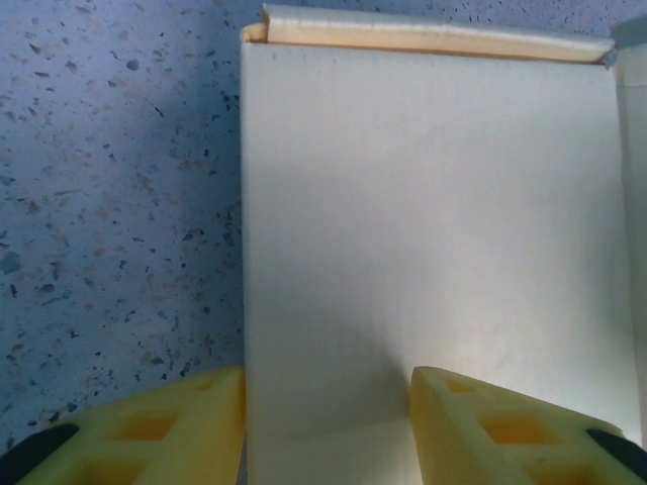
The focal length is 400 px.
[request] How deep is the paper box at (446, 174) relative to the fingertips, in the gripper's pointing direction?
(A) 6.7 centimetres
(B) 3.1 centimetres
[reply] (B)
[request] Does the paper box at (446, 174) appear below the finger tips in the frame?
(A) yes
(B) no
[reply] (B)
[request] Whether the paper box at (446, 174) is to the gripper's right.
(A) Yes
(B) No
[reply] (A)
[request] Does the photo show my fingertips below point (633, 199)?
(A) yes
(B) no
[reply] (A)
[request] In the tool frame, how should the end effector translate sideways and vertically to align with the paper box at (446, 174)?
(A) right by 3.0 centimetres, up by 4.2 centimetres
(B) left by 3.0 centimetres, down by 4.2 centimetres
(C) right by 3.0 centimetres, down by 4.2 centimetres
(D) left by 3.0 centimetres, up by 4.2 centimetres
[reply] (A)
